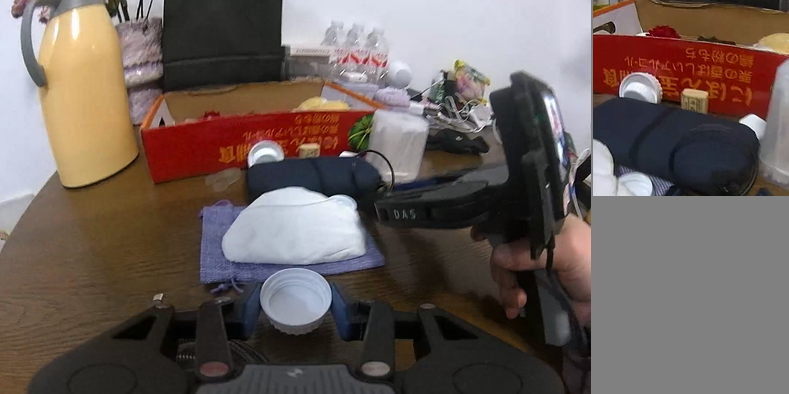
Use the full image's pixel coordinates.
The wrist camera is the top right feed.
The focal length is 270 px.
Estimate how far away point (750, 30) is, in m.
0.418
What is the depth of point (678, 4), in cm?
41.9
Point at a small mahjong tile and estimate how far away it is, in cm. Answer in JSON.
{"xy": [695, 100], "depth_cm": 22.6}
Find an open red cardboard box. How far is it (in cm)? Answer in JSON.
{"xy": [656, 68], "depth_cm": 24.2}
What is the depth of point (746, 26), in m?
0.416
